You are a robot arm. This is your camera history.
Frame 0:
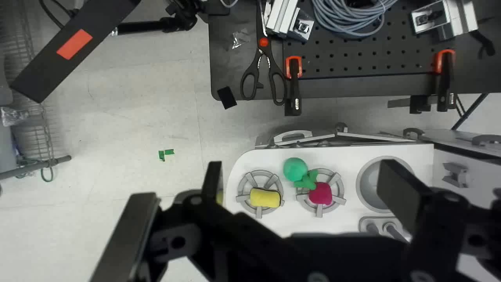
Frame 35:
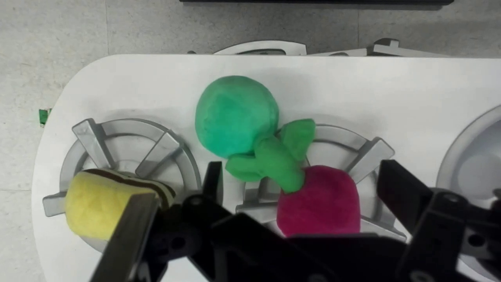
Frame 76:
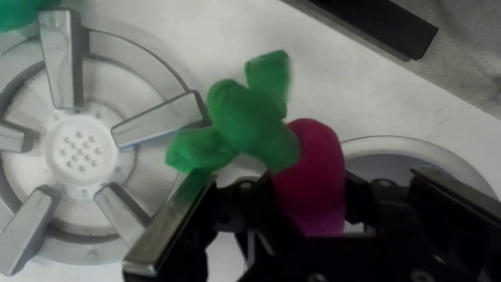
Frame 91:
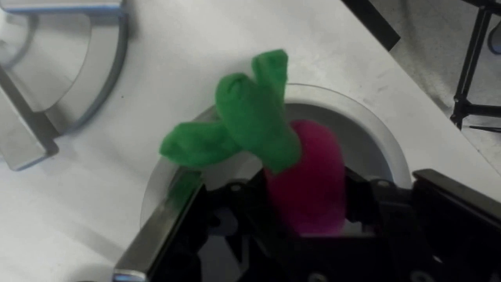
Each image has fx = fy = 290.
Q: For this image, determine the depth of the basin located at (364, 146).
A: 19.3 centimeters
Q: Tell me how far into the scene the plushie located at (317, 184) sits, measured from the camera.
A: 13.5 centimeters
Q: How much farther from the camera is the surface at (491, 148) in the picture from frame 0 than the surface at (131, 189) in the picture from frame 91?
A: 52.7 centimeters
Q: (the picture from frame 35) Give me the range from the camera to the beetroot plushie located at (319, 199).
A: 20.3 centimeters
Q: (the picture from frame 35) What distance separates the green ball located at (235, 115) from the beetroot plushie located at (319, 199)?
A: 8.8 centimeters
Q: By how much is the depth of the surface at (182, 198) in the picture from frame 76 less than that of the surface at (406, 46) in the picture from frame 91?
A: 71.2 centimeters
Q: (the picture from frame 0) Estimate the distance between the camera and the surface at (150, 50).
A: 130.4 centimeters
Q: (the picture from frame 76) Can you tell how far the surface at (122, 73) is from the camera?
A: 17.8 centimeters
